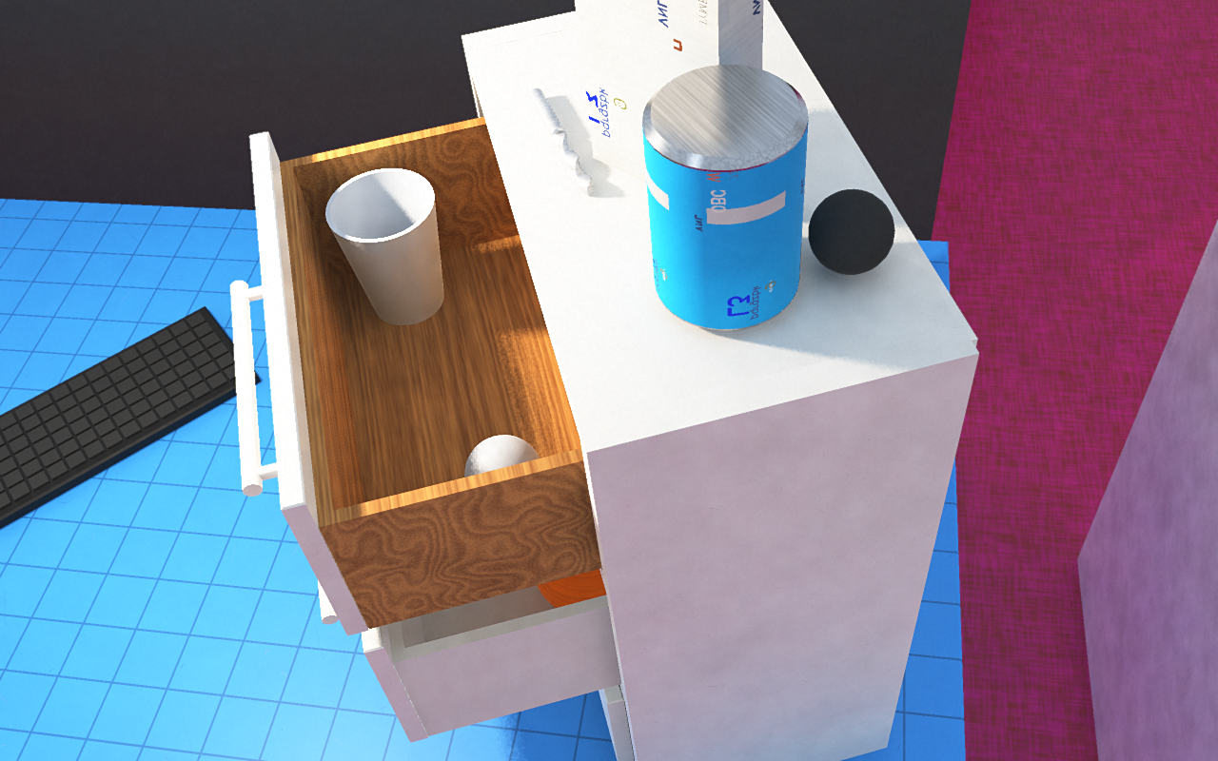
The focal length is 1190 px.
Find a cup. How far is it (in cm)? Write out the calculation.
Pixel: (396, 260)
Opposite edges: (362, 173), (436, 310)
Size in the image = √((436 - 362)² + (310 - 173)²) = 156 px
True size ≈ 10.3 cm
Depth = focal length · true size / size in the image = 1190 · 10.3 / 156 = 78.6 cm
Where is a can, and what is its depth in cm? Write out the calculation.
Pixel: (726, 194)
Opposite edges: (725, 65), (725, 329)
Size in the image = 329 - 65 = 264 px
True size ≈ 12.5 cm
Depth = focal length · true size / size in the image = 1190 · 12.5 / 264 = 56.3 cm
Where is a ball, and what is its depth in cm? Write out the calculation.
Pixel: (851, 231)
Opposite edges: (808, 232), (894, 232)
Size in the image = 894 - 808 = 86 px
True size ≈ 4.2 cm
Depth = focal length · true size / size in the image = 1190 · 4.2 / 86 = 58.1 cm
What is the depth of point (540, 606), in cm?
83.8
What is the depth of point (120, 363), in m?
1.237
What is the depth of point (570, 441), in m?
0.740
